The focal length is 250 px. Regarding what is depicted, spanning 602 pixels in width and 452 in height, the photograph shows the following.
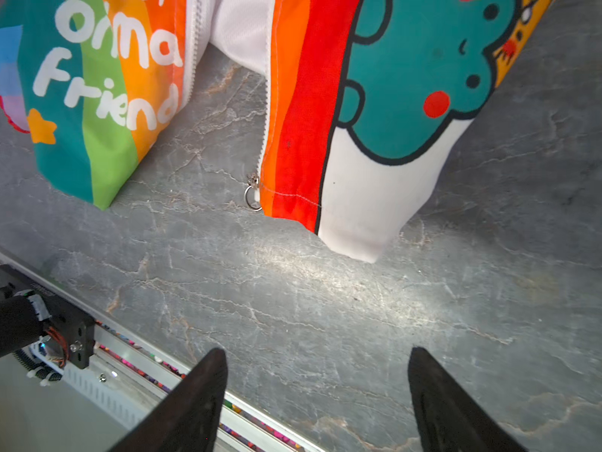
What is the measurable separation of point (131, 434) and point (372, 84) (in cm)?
14.2

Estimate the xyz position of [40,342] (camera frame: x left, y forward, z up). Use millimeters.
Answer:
(343, 364, -144)

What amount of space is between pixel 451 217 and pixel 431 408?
0.389 ft

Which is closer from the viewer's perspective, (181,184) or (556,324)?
(556,324)

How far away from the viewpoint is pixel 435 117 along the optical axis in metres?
0.107

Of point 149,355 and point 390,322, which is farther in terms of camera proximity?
point 149,355

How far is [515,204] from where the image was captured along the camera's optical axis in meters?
0.146

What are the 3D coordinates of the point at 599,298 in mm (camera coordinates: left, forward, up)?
(-174, 138, -40)

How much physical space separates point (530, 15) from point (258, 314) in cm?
24.7

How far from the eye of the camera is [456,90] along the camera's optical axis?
0.101 metres

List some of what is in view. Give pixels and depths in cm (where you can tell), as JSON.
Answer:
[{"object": "white zipper", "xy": [268, 84], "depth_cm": 16.6}, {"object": "small metal ring", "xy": [253, 198]}]

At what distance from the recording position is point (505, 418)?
0.553ft

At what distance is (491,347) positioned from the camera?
164 millimetres

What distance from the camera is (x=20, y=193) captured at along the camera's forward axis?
355mm

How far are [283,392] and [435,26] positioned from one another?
0.272 metres

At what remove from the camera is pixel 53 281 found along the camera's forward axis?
14.16 inches

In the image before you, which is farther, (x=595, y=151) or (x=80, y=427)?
(x=80, y=427)

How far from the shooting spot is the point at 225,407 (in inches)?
10.73
